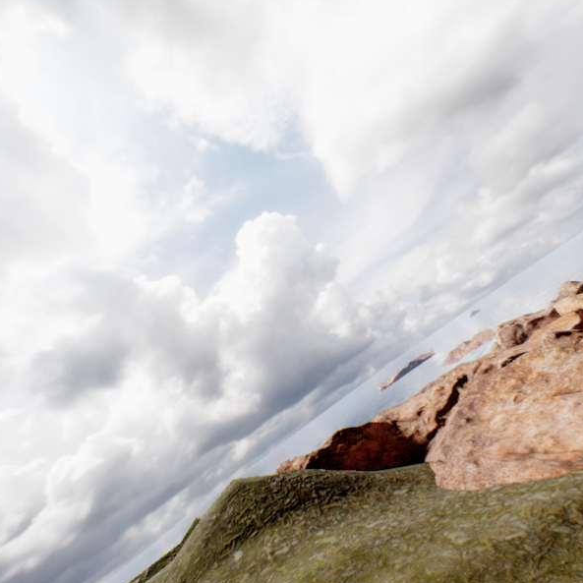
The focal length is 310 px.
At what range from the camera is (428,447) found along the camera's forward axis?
1885 inches

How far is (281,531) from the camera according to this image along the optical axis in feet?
88.9

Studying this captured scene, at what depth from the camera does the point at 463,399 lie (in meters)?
45.9

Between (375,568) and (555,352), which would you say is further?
(555,352)

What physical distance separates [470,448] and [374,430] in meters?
22.7

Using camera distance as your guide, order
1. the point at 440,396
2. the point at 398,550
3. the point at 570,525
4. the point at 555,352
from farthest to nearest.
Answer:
the point at 440,396 → the point at 555,352 → the point at 398,550 → the point at 570,525

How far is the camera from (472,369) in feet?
212

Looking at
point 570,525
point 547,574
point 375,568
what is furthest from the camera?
point 375,568

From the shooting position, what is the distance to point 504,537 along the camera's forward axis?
14.2 m

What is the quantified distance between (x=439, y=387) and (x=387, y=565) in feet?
185

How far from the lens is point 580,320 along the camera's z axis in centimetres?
5571

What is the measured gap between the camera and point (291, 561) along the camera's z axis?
72.4 feet

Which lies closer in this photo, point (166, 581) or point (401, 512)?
point (401, 512)

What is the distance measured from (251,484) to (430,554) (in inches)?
934

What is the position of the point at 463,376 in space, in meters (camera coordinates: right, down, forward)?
(35.53, 17.61, 64.74)

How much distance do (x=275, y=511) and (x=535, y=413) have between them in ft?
84.8

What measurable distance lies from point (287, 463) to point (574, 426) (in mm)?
43077

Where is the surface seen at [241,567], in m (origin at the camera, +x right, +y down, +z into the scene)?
(-3.85, 21.46, 24.55)

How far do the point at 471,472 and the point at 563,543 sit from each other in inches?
535

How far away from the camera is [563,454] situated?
72.8 feet

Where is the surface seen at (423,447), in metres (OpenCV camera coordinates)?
(20.61, 24.53, 49.14)

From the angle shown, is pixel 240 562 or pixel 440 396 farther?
pixel 440 396

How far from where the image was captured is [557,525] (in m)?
13.9
